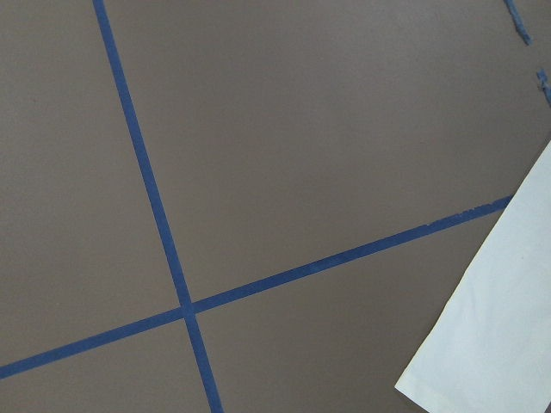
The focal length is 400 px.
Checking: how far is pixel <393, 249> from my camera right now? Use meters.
0.369m.
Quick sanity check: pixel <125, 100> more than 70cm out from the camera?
No.
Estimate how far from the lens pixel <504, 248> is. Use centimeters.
37.3cm.
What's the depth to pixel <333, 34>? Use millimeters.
397mm.
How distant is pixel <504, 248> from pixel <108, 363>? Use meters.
0.371m.
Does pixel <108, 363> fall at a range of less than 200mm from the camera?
No.
